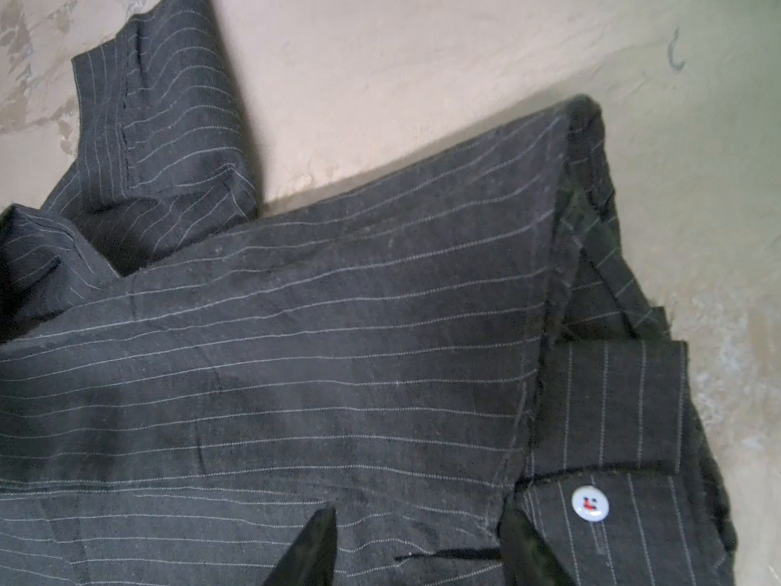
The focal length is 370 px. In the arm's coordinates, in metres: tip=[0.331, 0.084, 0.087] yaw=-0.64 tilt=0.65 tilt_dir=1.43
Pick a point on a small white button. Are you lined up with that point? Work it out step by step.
Small white button: at (587, 500)
Going straight down, the gripper lands at: (459, 478)
Offset right in the picture ≈ 0.045 m
Offset up in the picture ≈ -0.004 m
Picture right, in the arm's axes = (cos(yaw), sin(yaw)) = (cos(-0.64), sin(-0.64)) = (0.802, -0.597)
Picture up, in the arm's axes = (-sin(yaw), cos(yaw)) = (0.597, 0.802)
Move = offset right × picture right + offset up × picture up = 0.045 × (0.802, -0.597) + (-0.004) × (0.597, 0.802) = (0.034, -0.030) m
Goal = tip + move = (0.331, 0.084) + (0.034, -0.030) = (0.365, 0.054) m
Distance to move = √(0.034² + (-0.030)²) = 0.045 m
Lined up (within 0.02 m)? 0.045 ≥ 0.02, so no
